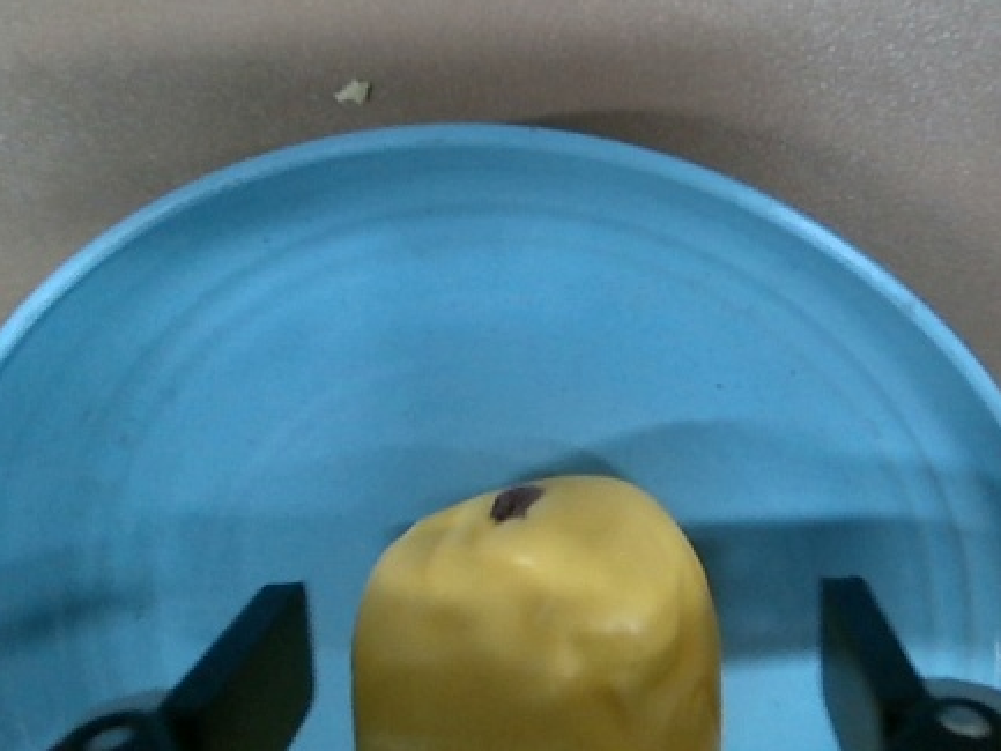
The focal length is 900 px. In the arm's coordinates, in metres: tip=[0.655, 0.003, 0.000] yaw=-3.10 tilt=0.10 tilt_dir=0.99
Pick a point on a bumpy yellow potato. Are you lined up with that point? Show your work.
Bumpy yellow potato: at (539, 664)
Where the gripper would land: (566, 601)
Error right in the picture ≈ 0.002 m
Error up in the picture ≈ 0.016 m (measured in the arm's xy plane; from this camera angle, the point appears below the landing spot)
Picture right, in the arm's axes = (cos(yaw), sin(yaw)) = (cos(-3.10), sin(-3.10)) = (-0.999, -0.042)
Picture up, in the arm's axes = (-sin(yaw), cos(yaw)) = (0.042, -0.999)
Move = error right × picture right + error up × picture up = 0.002 × (-0.999, -0.042) + 0.016 × (0.042, -0.999) = (-0.001, -0.016) m
Goal = tip + move = (0.655, 0.003) + (-0.001, -0.016) = (0.654, -0.013) m
Length of the move = √((-0.001)² + (-0.016)²) = 0.016 m
Lined up (within 0.02 m)? 0.016 < 0.02, so yes
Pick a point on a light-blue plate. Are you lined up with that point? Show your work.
Light-blue plate: at (354, 331)
Where the gripper would land: (566, 601)
Error right in the picture ≈ -0.035 m
Error up in the picture ≈ 0.052 m
Picture right, in the arm's axes = (cos(yaw), sin(yaw)) = (cos(-3.10), sin(-3.10)) = (-0.999, -0.042)
Picture up, in the arm's axes = (-sin(yaw), cos(yaw)) = (0.042, -0.999)
Move = error right × picture right + error up × picture up = -0.035 × (-0.999, -0.042) + 0.052 × (0.042, -0.999) = (0.037, -0.050) m
Goal = tip + move = (0.655, 0.003) + (0.037, -0.050) = (0.692, -0.047) m
Length of the move = √(0.037² + (-0.050)²) = 0.062 m
Lined up (within 0.02 m)? 0.062 ≥ 0.02, so no
